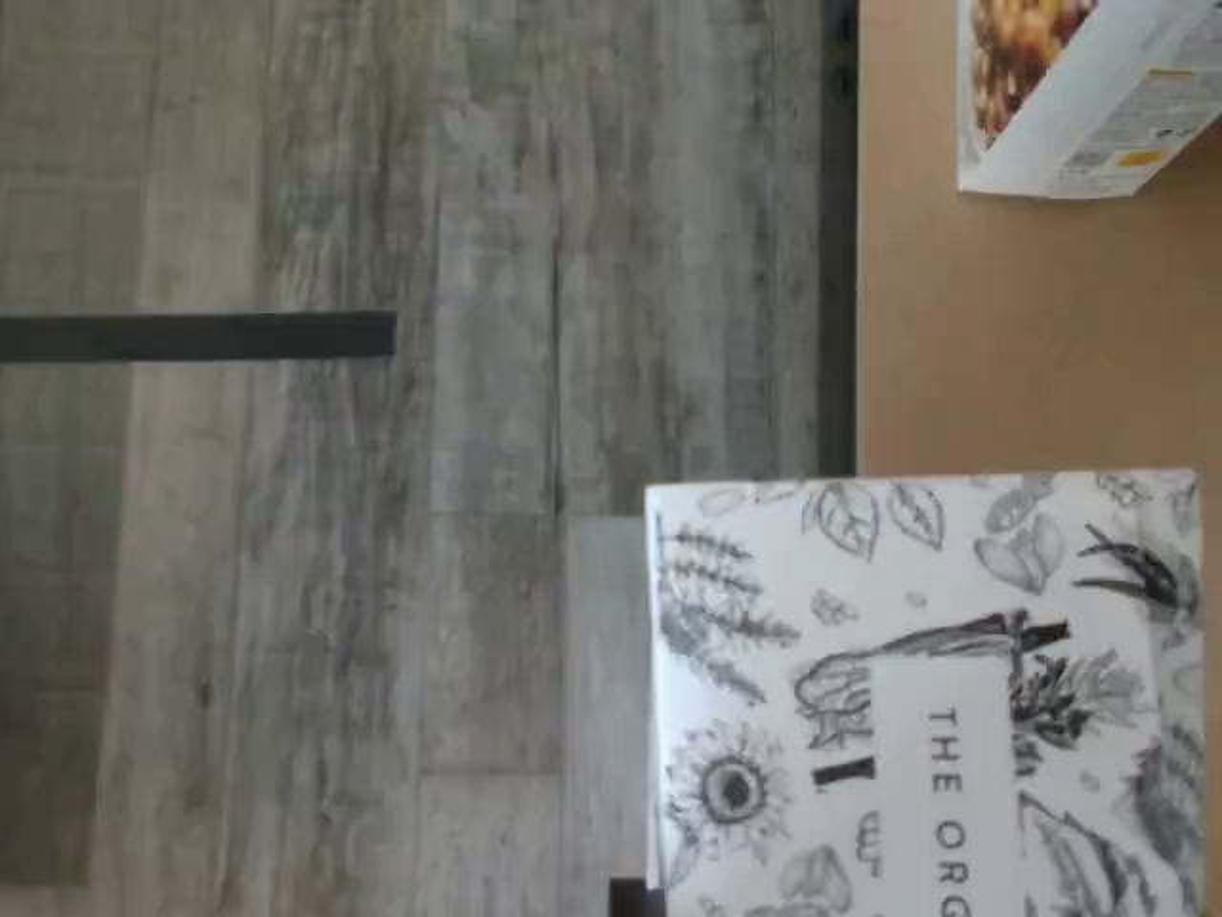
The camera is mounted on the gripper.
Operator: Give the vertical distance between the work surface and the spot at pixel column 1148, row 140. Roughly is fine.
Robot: Its height is 5 cm.
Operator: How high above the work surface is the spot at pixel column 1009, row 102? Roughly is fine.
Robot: Its height is 5 cm.
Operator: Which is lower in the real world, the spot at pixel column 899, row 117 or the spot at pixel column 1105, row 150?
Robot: It's the spot at pixel column 899, row 117.
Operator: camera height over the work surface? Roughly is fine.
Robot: The camera is at 37 cm.
